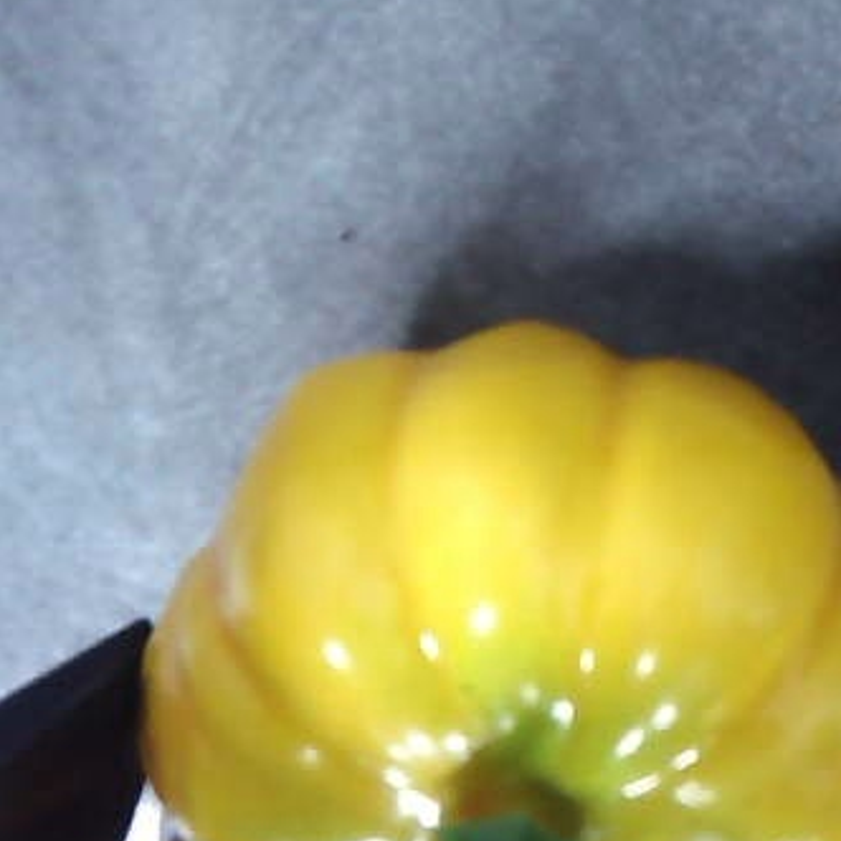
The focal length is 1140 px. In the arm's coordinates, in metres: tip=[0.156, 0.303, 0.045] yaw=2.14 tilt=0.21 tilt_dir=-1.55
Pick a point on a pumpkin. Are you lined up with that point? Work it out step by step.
Pumpkin: at (545, 540)
Where the gripper would land: (548, 656)
Offset right in the image ~ 0.005 m
Offset up in the image ~ 0.026 m
Image right, in the arm's axes = (cos(yaw), sin(yaw)) = (cos(2.14), sin(2.14)) = (-0.539, 0.842)
Image up, in the arm's axes = (-sin(yaw), cos(yaw)) = (-0.842, -0.539)
Move = offset right * image right + offset up * image up = 0.005 * (-0.539, 0.842) + 0.026 * (-0.842, -0.539) = (-0.025, -0.010) m
Goal = tip + move = (0.156, 0.303) + (-0.025, -0.010) = (0.131, 0.293) m
Length of the move = sqrt((-0.025)**2 + (-0.010)**2) = 0.027 m
Lined up (within 0.02 m)? 0.027 >= 0.02, so no
